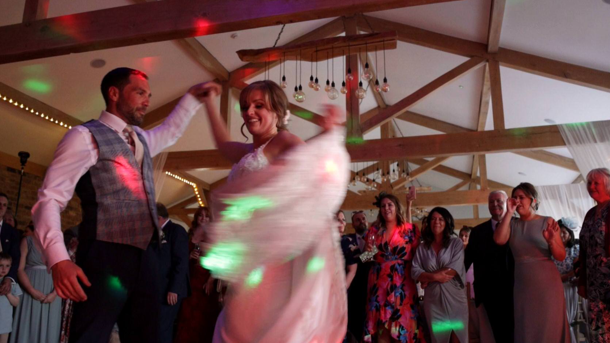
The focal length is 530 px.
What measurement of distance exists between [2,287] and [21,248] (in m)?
0.42

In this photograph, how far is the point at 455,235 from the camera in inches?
168

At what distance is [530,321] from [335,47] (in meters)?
3.49

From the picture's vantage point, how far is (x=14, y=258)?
14.6ft

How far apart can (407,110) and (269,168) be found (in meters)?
10.0

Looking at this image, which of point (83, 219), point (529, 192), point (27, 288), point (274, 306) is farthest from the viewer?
point (27, 288)

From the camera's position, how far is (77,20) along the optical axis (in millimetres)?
4521

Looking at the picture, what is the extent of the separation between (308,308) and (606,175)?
8.72 feet

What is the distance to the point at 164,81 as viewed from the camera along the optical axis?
8.28 m

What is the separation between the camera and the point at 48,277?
187 inches

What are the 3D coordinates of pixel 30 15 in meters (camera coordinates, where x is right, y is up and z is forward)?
(-2.41, 1.36, 4.68)

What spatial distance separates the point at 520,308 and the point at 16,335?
13.1 feet

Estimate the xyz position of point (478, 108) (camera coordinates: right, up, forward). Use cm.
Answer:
(317, 116, 973)

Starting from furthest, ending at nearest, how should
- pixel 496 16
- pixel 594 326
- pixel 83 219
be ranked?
1. pixel 496 16
2. pixel 594 326
3. pixel 83 219

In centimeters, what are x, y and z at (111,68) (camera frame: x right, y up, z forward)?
(-259, 138, 716)

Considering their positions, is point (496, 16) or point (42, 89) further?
point (42, 89)

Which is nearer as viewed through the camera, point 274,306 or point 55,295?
point 274,306

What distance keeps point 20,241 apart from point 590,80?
6541 mm

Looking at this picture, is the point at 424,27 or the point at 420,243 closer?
the point at 420,243

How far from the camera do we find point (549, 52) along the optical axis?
262 inches

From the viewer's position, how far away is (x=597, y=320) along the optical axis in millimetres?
3115

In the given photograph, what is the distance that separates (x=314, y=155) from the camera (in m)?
1.55

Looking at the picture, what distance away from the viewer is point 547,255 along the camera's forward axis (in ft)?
11.8
